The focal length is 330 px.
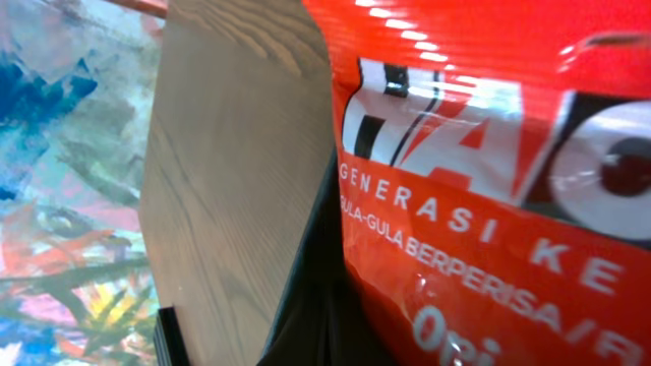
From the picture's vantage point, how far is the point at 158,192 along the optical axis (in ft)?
1.931

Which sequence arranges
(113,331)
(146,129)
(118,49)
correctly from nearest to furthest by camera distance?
(118,49) → (146,129) → (113,331)

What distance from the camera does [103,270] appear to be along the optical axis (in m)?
1.090

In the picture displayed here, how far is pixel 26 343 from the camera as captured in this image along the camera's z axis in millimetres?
1065

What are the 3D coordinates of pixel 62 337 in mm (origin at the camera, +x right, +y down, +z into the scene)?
(-898, 537, 1129)

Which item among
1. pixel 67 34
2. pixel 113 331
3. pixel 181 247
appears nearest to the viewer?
pixel 181 247

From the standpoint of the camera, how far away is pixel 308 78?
22.8 cm

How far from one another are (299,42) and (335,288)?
0.666 ft

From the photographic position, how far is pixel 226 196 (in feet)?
1.107

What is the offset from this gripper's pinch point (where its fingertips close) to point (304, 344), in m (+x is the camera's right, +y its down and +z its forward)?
(-0.003, -0.005, -0.035)

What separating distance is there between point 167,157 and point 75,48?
477 mm

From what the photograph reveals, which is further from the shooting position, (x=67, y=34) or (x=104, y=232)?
(x=104, y=232)

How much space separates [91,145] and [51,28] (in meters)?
0.290

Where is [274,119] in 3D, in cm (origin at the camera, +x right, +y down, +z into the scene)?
(-3.9, -5.0, 26.4)

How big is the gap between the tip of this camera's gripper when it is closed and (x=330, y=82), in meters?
0.150

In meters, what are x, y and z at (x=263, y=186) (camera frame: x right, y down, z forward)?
(-0.048, 0.004, 0.274)

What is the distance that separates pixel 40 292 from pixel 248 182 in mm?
1127

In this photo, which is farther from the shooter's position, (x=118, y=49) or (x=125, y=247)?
(x=125, y=247)

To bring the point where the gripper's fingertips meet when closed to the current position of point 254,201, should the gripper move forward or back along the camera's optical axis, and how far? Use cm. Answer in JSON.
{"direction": "forward", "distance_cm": 19.2}

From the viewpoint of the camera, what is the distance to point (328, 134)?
0.686 feet

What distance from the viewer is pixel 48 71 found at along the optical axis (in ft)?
2.492

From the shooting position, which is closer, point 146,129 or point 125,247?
point 146,129

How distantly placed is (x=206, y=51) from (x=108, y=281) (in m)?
1.055

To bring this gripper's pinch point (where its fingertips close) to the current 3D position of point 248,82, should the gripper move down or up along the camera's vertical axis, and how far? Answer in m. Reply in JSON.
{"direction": "up", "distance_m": 0.126}

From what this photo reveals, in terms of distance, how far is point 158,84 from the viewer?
630 millimetres

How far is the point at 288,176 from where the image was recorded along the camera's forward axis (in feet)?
0.800

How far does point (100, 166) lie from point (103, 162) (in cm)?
1.5
